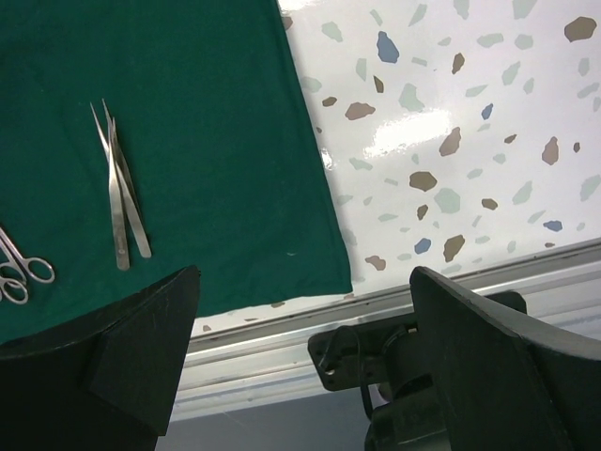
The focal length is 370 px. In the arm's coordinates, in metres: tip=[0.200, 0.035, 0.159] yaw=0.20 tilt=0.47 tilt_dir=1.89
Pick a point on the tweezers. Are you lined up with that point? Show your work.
Tweezers: pixel (122, 194)
Spot straight below the gripper: (319, 178)
Error right in the image ≈ -0.158 m
Error up in the image ≈ -0.015 m
Image right, in the arm's axes = (cos(yaw), sin(yaw)) = (cos(0.20), sin(0.20)) = (0.980, 0.199)
Image up, in the arm's axes = (-sin(yaw), cos(yaw)) = (-0.199, 0.980)
Move = error right × image right + error up × image up = -0.158 × (0.980, 0.199) + (-0.015) × (-0.199, 0.980) = (-0.152, -0.046) m
New position = tip + move = (0.200, 0.035) + (-0.152, -0.046) = (0.048, -0.011) m
Length of the move = √((-0.152)² + (-0.046)²) = 0.159 m
Lined up (within 0.02 m)? 0.159 ≥ 0.02, so no
